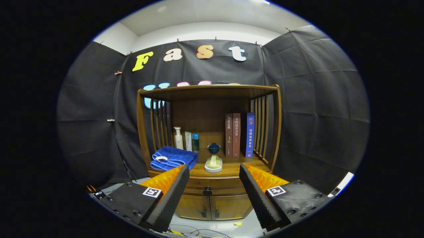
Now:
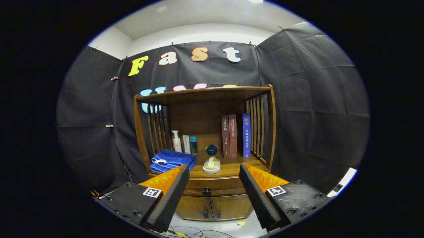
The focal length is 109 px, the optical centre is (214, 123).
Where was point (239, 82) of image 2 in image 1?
[244, 81]
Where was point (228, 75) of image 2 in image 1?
[233, 74]
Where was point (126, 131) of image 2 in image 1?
[127, 126]
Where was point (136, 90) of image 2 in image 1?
[139, 85]
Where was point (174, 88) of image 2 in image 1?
[178, 84]
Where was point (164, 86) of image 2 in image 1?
[167, 82]
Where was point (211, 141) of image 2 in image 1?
[214, 139]
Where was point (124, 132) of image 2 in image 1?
[125, 127]
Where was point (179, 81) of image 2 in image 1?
[183, 78]
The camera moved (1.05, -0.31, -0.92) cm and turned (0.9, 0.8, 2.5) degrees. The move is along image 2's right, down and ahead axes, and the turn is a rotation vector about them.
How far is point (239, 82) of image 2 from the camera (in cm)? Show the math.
Match in image 1: (244, 81)
Lens distortion: too large to triangulate
Depth ≈ 106.4 cm
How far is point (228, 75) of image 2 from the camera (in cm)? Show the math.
Match in image 1: (233, 74)
Lens distortion: too large to triangulate
Depth ≈ 104.6 cm
